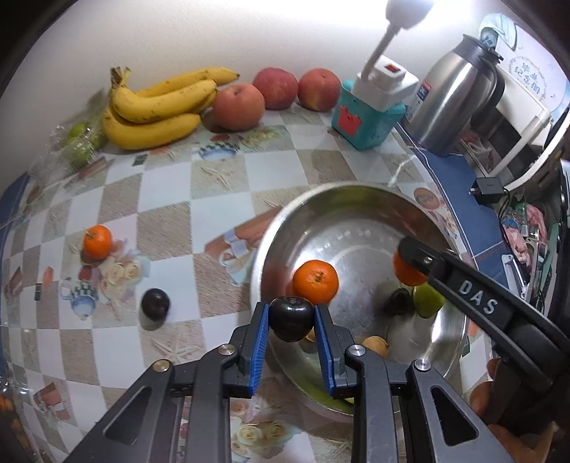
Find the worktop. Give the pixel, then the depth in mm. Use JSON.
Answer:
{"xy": [221, 175], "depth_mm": 234}

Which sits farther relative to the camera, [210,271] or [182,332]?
[210,271]

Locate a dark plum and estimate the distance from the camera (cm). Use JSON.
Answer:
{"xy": [291, 318], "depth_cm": 11.4}

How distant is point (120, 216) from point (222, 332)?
17.8 cm

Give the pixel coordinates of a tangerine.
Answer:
(97,241)

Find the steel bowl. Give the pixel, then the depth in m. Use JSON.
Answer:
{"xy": [342, 199], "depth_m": 0.219}

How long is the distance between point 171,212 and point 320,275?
0.167 m

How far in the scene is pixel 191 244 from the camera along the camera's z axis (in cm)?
19.9

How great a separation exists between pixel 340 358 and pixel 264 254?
0.112 metres

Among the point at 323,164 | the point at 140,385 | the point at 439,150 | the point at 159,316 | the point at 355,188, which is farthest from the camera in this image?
the point at 439,150

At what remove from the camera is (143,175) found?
8.68 inches

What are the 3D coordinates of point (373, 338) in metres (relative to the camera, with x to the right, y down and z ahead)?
(0.075, 0.077, 0.172)

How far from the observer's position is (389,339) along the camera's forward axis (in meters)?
0.189

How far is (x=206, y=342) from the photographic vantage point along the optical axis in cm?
16.9

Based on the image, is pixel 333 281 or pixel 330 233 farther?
pixel 330 233

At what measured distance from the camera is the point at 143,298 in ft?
0.513

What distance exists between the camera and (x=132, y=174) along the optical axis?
219 mm

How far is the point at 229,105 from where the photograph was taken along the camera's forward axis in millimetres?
226

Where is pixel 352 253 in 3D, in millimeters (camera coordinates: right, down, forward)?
(66, 2, 220)

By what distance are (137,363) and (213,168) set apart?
0.227m

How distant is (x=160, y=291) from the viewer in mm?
163
